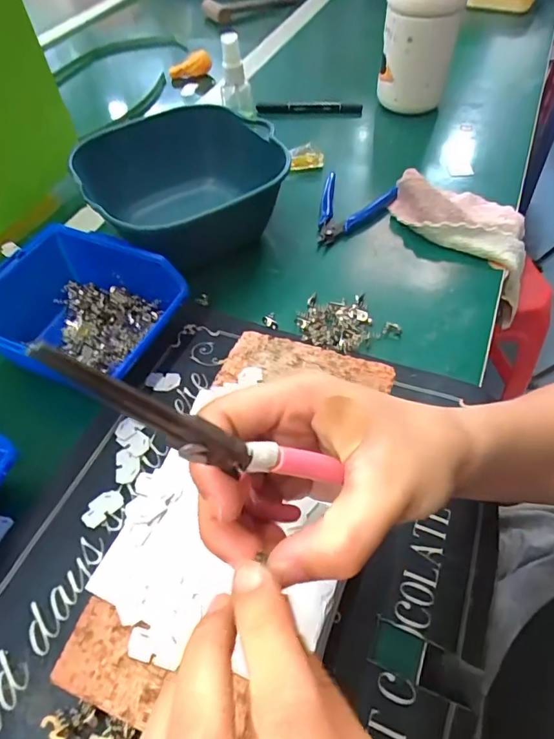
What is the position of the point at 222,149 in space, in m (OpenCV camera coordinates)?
(-0.056, -0.226, 0.480)

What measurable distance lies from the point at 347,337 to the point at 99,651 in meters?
0.266

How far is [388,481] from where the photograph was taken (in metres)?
0.162

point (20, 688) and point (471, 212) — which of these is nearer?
point (20, 688)

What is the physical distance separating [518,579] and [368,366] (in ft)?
0.678

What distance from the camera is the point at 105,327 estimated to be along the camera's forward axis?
1.267 ft

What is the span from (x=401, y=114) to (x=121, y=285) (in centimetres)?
46.7

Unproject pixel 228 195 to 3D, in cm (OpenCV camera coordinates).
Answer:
(-5.1, -18.4, 49.4)

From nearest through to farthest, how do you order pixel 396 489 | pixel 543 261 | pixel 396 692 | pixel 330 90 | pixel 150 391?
pixel 396 489 → pixel 396 692 → pixel 150 391 → pixel 330 90 → pixel 543 261

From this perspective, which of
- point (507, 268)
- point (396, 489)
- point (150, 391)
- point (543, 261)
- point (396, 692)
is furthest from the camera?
point (543, 261)

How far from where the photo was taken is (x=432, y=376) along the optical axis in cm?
36.0

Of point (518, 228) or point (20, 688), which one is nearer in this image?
point (20, 688)

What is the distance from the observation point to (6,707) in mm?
245

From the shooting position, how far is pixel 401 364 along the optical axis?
1.205ft

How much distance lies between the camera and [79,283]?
41.6cm

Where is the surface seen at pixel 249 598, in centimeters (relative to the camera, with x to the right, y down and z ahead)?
(-0.8, 6.7, 13.6)

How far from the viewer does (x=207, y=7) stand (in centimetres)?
93.1

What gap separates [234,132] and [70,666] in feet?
1.493

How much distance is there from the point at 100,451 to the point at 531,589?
32.5cm

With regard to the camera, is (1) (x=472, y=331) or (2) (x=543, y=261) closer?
(1) (x=472, y=331)

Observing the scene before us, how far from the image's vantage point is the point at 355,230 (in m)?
0.466

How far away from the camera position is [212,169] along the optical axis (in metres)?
0.486

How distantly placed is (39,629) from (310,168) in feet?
1.647
